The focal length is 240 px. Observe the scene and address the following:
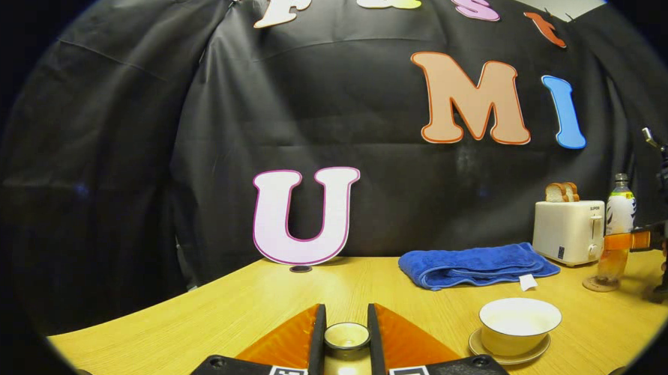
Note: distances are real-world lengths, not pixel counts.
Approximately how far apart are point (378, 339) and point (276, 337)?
0.046 m

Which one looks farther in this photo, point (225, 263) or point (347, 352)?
point (225, 263)

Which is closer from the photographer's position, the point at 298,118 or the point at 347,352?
the point at 347,352

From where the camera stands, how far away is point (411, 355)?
67 millimetres

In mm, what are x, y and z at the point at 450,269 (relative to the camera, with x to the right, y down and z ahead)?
(257, 205, 460)

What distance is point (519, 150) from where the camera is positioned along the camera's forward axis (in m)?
0.647

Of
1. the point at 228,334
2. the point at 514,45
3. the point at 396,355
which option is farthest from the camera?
the point at 514,45

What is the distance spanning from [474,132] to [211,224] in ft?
3.191

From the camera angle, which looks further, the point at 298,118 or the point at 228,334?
the point at 298,118

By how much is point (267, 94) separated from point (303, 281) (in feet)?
2.444

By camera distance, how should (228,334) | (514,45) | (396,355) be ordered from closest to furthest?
(396,355)
(228,334)
(514,45)

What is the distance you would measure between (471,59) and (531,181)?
21.79 inches

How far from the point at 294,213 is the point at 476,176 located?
61.6 centimetres

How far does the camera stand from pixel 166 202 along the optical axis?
0.741m

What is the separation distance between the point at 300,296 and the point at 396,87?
2.436ft

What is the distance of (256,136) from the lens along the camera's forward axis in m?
0.821

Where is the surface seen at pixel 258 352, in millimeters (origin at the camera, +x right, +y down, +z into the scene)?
(-33, 76, 73)

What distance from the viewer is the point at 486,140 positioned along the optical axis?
2.191 feet

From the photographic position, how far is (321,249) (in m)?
0.678

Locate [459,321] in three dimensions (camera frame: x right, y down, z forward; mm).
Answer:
(191, 236, 280)

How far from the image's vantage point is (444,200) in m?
0.700

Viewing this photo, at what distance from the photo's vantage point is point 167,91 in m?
0.723

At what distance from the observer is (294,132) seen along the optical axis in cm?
80.7
